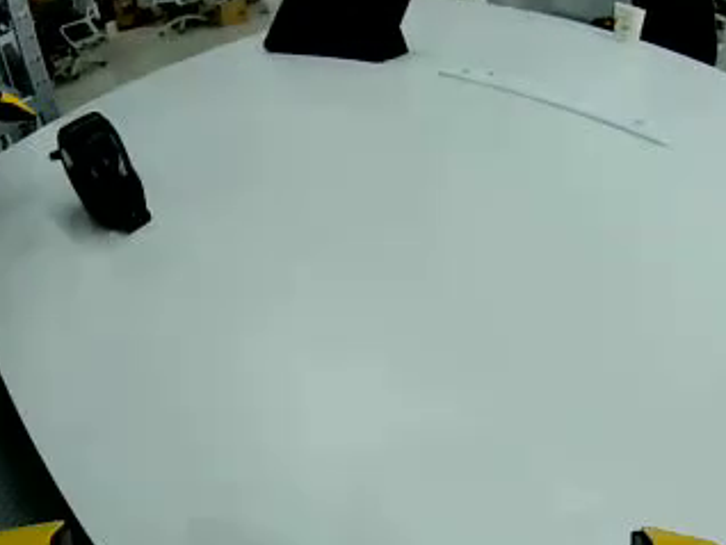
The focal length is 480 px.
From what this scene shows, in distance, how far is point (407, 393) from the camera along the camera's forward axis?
0.763 feet

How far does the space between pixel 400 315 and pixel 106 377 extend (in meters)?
0.17

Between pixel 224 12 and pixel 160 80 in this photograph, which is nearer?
pixel 160 80

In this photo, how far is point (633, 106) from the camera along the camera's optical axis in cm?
50.1

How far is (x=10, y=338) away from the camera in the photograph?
26.3 centimetres

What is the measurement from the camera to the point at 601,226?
12.90 inches

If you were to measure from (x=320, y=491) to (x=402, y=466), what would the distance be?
38mm

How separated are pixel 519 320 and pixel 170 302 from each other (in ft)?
0.69

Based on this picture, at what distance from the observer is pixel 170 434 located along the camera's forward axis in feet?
0.71

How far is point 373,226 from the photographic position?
0.33 m

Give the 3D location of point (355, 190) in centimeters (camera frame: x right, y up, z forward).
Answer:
(-0.6, 6.2, 36.1)

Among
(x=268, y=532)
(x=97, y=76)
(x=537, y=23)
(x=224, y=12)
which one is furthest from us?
(x=224, y=12)

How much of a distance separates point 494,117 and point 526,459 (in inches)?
13.95

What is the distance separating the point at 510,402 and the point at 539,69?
51.0 cm

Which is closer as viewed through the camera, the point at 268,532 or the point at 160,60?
the point at 268,532

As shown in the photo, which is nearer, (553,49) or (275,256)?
(275,256)

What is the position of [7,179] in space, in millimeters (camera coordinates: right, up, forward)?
(-407, 113, 442)

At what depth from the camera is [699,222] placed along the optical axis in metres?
0.33

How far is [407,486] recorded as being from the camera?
197 mm

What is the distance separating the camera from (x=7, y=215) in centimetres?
37.6

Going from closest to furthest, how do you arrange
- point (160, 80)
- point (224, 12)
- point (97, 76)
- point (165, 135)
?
point (165, 135) → point (160, 80) → point (97, 76) → point (224, 12)

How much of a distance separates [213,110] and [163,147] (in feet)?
0.28

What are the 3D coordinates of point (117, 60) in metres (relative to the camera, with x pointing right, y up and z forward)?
(-1.882, 1.669, 3.149)
